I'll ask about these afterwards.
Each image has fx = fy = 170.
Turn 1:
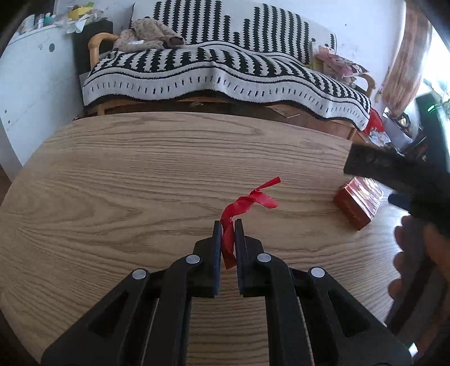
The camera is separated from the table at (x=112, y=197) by 0.15 m.
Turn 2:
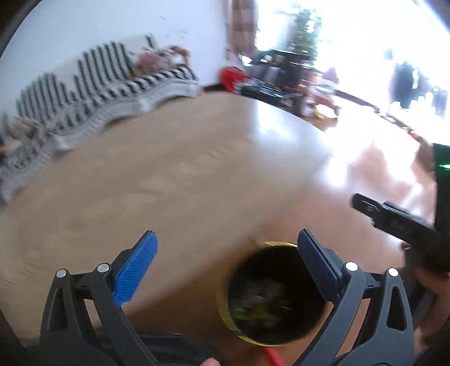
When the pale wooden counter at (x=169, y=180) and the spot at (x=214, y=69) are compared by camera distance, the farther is the spot at (x=214, y=69).
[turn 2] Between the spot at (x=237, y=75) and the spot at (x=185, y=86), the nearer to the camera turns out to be the spot at (x=185, y=86).
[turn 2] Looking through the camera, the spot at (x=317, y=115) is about 1.53 m away.
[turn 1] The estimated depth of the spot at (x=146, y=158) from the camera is 0.19 m.
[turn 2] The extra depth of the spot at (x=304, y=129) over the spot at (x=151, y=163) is 0.08 m.
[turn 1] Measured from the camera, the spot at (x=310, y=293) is 0.06 m away.
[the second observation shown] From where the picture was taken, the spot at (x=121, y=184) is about 0.26 m away.
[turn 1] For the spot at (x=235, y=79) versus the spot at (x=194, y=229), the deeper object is the spot at (x=235, y=79).
